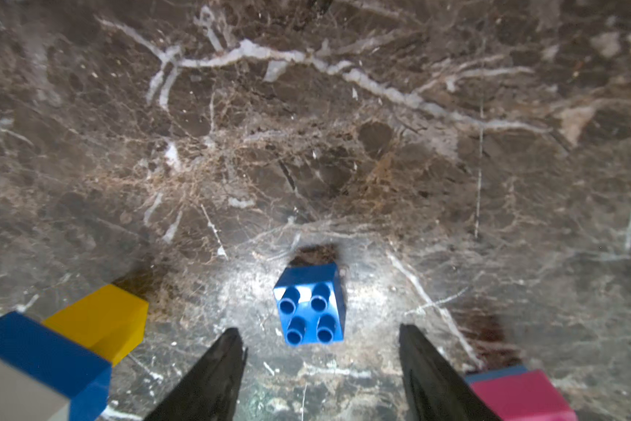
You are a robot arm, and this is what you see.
### Reading the picture upward from its lower edge, which comes last, the pink brick @ 518,394 or the small blue brick @ 311,304?
the small blue brick

### If some code reports x(the small blue brick @ 311,304) < x(the pink brick @ 518,394) for this photo, which way across the image, left or right, does its x-axis run?
right

### If a finger tracing straight across the picture must touch the small blue brick @ 311,304 before the pink brick @ 518,394, does it start from the left or right?
left

